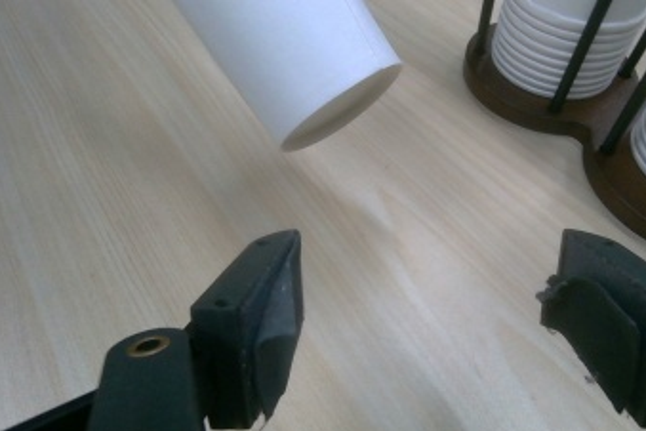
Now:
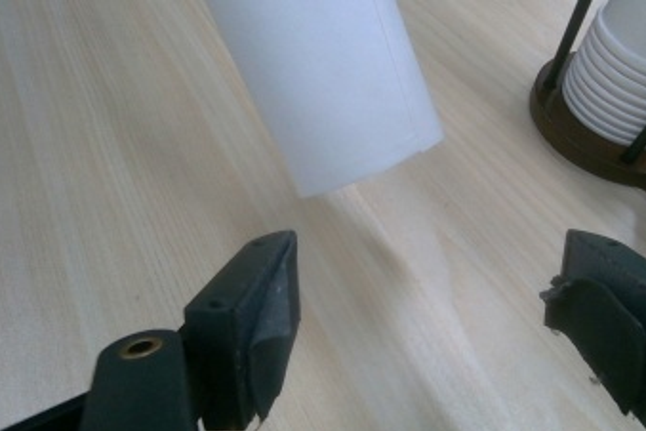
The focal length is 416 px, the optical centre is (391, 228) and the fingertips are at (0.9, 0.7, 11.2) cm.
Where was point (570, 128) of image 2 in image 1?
[501, 88]
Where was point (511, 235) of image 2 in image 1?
[451, 188]
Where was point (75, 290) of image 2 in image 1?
[29, 274]
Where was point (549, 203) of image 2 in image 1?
[485, 156]
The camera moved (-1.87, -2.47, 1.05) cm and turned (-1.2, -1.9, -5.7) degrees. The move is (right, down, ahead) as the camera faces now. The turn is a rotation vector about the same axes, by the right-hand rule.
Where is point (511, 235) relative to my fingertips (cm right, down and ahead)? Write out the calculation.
Same point in image 1: (451, 188)
Lens distortion: small
Without the rotation = (451, 188) rotated by (1.2, 1.9, 5.7) degrees = (469, 186)
Parallax in y = 186 - 235 = -49 px
Pixels from centre = 186 - 228 = -42 px
Depth = (focal length · move down - pixels from centre · move ahead) / parallax = (416 · (-2.47) - (-42) · 1.05) / (-49) = (-1027.52 - (-44.1)) / (-49) = -983.42 / (-49) = 20.1 cm
Right of the camera = (x - centre x) · depth / focal length = (511 - 391) · 20.1 / 416 = 5.8 cm
Down from the camera = (y - centre y) · depth / focal length = (235 - 228) · 20.1 / 416 = 0.3 cm
Offset = (right, down, depth) - fingertips = (5.8, 0.3, 20.1) - (0.9, 0.7, 11.2) = (4.9, -0.4, 8.9) cm
Would closing now pinch that exact spot? no
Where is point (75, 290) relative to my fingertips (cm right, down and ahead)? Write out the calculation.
Same point in image 1: (29, 274)
Lens distortion: small
Without the rotation = (29, 274) rotated by (1.2, 1.9, 5.7) degrees = (51, 230)
Parallax in y = 230 - 290 = -60 px
Pixels from centre = 230 - 228 = 2 px
Depth = (focal length · move down - pixels from centre · move ahead) / parallax = (416 · (-2.47) - 2 · 1.05) / (-60) = (-1027.52 - 2.1) / (-60) = -1029.62 / (-60) = 17.2 cm
Right of the camera = (x - centre x) · depth / focal length = (75 - 391) · 17.2 / 416 = -13.1 cm
Down from the camera = (y - centre y) · depth / focal length = (290 - 228) · 17.2 / 416 = 2.6 cm
Offset = (right, down, depth) - fingertips = (-13.1, 2.6, 17.2) - (0.9, 0.7, 11.2) = (-14.0, 1.9, 6.0) cm
Would closing now pinch that exact spot? no
